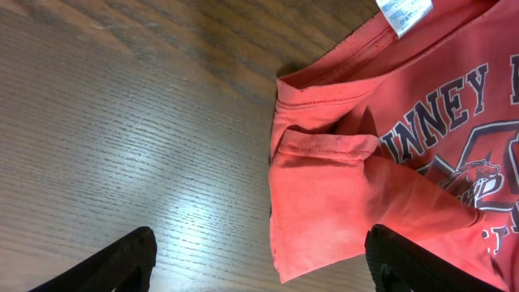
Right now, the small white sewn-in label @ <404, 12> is 8 inches from the gripper tips.
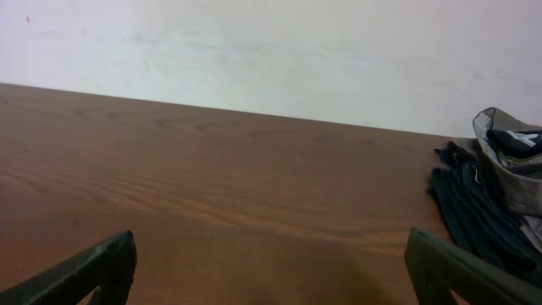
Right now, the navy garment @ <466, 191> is 14 inches from the gripper tips.
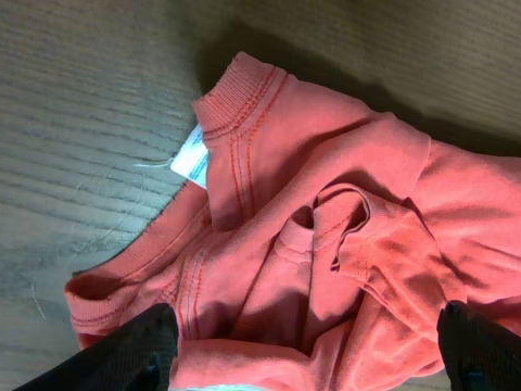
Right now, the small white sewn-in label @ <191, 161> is 4 inches from the gripper tips.
